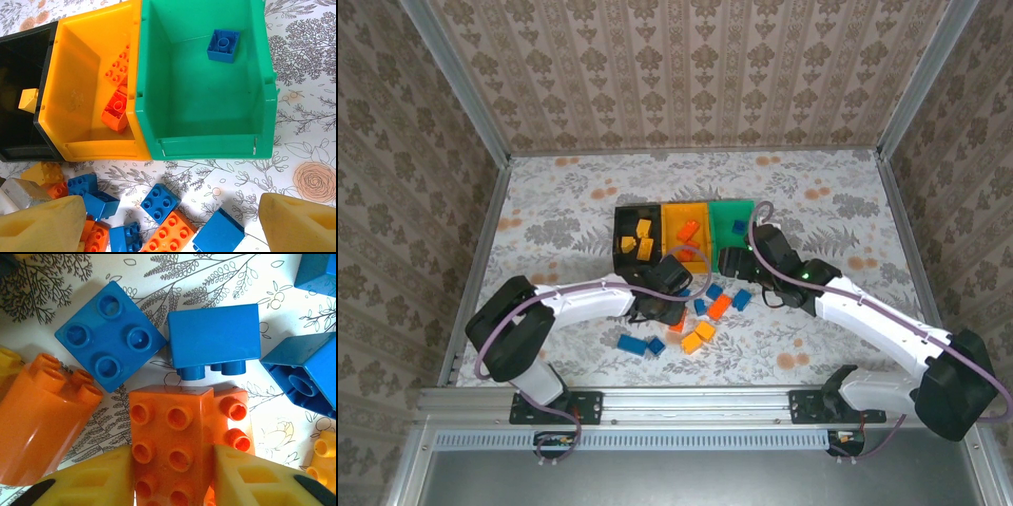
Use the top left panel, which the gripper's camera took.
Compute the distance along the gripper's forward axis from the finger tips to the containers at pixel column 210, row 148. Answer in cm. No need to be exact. 10 centimetres
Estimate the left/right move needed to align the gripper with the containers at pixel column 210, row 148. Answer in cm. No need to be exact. 4 centimetres to the right
